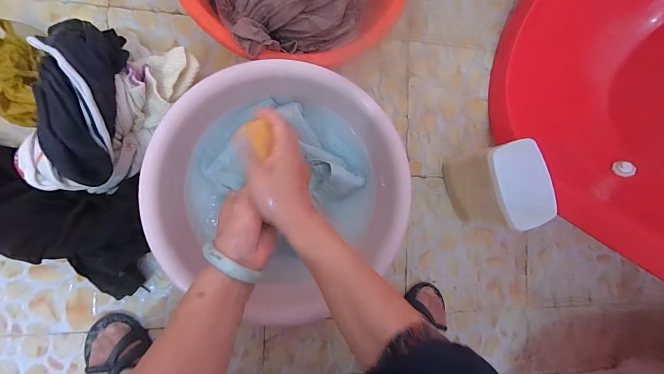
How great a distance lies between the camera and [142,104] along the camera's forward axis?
47.3 centimetres

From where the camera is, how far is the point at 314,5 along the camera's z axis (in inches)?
17.88

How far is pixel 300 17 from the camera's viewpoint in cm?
46.5

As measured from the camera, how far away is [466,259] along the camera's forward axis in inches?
25.77

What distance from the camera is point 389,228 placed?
494 millimetres

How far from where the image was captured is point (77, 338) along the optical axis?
20.59 inches

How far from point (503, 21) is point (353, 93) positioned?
1.480ft

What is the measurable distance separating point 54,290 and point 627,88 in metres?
1.27

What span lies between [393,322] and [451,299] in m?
0.43

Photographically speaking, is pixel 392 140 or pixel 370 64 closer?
pixel 392 140

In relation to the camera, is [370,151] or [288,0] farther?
[370,151]

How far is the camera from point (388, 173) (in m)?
0.51

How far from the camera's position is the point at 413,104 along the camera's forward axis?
0.65m

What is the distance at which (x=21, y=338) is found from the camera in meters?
0.51

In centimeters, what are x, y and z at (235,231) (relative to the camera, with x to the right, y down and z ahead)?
(-10.7, 5.0, 32.8)

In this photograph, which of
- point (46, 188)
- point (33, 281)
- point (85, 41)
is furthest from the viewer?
point (33, 281)

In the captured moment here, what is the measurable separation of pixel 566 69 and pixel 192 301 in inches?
39.22

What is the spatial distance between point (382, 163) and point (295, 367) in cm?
44.2

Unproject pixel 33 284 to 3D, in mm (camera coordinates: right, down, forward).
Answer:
(-519, 168, 514)

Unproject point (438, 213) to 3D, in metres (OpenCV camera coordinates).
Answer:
(0.232, 0.056, 0.641)

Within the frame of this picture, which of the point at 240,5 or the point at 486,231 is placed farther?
the point at 486,231

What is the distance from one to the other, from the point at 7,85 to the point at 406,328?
0.66 meters

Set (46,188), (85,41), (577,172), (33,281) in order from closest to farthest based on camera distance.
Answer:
(85,41) < (46,188) < (33,281) < (577,172)
